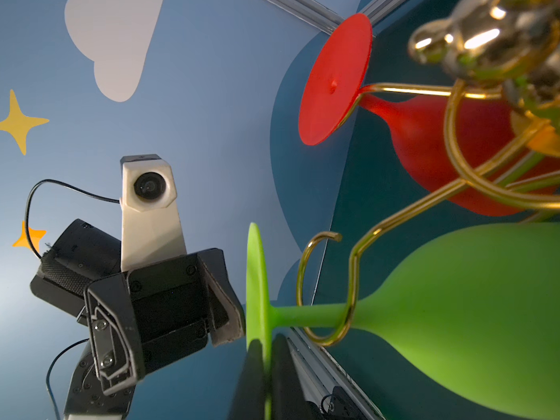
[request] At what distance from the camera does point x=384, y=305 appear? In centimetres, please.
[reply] 10.7
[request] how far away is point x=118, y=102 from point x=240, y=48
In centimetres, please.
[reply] 29.6
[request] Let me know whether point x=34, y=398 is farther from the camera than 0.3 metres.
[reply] Yes
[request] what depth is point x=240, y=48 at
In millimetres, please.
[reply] 615
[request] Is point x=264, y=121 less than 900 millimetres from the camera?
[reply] Yes
